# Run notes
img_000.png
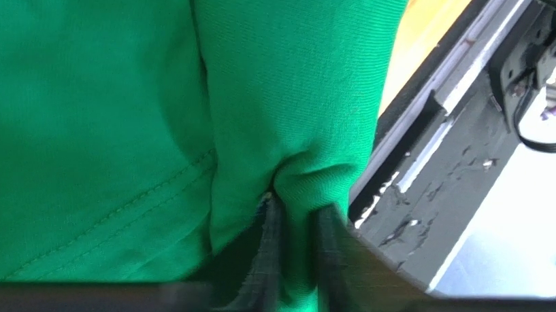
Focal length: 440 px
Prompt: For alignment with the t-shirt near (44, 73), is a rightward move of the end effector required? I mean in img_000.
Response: no

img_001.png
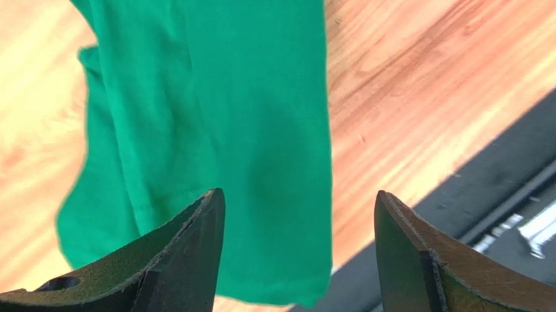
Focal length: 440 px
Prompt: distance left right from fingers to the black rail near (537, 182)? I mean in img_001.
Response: right: 13.1 cm

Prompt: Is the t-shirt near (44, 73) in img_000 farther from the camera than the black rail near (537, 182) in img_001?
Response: no

